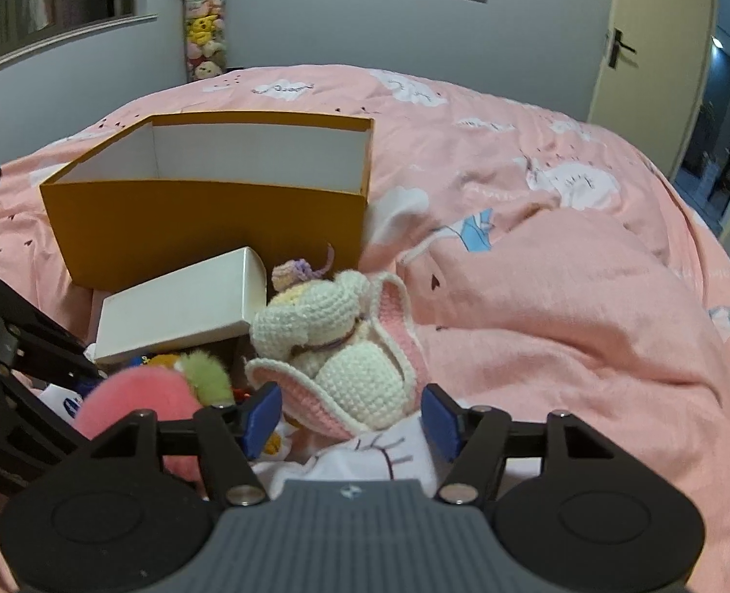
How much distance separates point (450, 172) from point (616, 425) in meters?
0.36

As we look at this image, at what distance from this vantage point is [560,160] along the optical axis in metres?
0.61

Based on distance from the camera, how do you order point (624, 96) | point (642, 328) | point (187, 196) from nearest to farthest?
point (642, 328), point (187, 196), point (624, 96)

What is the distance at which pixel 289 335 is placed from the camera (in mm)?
201

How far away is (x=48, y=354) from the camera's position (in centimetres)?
12.9

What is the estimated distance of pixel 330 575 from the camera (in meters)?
0.04

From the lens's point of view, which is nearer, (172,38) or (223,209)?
(223,209)

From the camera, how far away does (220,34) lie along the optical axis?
5.852 ft

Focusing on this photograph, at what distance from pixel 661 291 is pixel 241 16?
260.4cm

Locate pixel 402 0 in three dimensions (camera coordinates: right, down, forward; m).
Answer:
(0.236, -1.741, 1.594)

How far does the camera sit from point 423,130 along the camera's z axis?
52.2cm

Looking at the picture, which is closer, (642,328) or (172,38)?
(642,328)

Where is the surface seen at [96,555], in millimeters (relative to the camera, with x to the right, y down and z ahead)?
(-39, 38, 31)

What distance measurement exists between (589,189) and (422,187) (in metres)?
0.32

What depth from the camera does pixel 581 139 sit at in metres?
0.81

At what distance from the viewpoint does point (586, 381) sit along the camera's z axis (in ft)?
0.54

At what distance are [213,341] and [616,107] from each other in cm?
246.7

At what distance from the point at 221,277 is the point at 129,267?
12.3cm

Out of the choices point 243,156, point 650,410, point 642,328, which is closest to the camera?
point 650,410

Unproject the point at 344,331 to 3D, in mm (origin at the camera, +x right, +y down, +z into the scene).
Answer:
(-12, 20, 207)

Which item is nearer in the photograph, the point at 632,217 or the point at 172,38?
the point at 632,217

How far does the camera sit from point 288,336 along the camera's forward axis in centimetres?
20.0

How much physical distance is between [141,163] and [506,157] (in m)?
0.54
